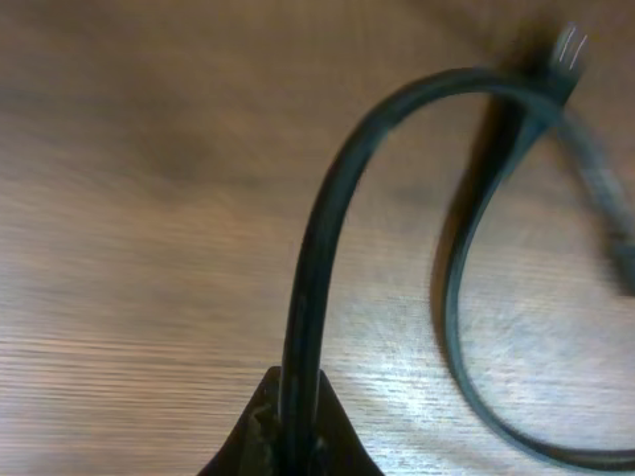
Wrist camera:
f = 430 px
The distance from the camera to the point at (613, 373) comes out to 187 millimeters.
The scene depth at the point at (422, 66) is 134 millimeters.
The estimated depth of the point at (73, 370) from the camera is 140 millimeters.
